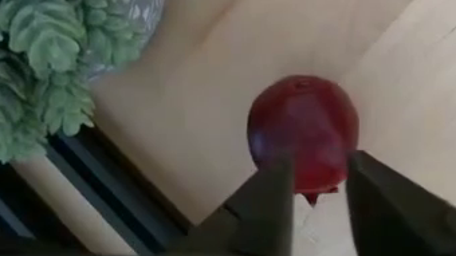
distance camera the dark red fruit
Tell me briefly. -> The dark red fruit has a depth from the camera of 162 mm.
